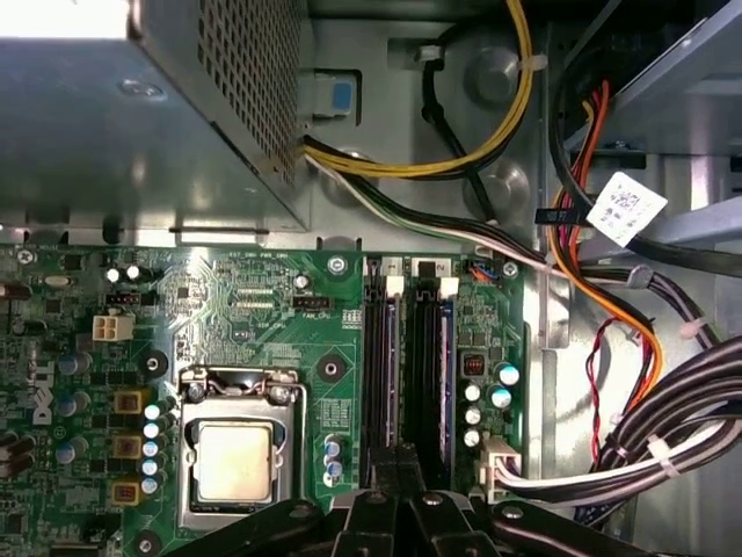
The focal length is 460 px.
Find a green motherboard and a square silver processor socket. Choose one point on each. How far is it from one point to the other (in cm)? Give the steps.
Green motherboard: at (128, 341), depth ≈ 19.1 cm
Square silver processor socket: at (233, 467), depth ≈ 18.3 cm
Offset across the image ≈ 6.7 cm
Depth offset = 19.1 - 18.3 = 0.8 cm
Total distance = √(offset across the image² + depth offset²) = √(6.7² + 0.8²) = 6.7 cm
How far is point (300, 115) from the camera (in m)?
0.17
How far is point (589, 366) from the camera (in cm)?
19.4
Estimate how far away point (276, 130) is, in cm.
13.1
